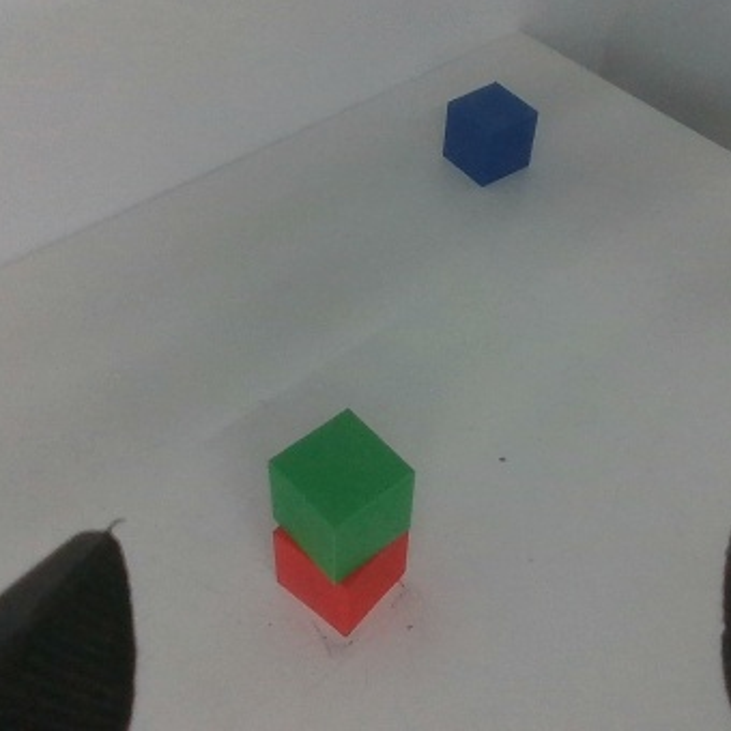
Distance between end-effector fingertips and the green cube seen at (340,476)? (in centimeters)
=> 33.6 cm
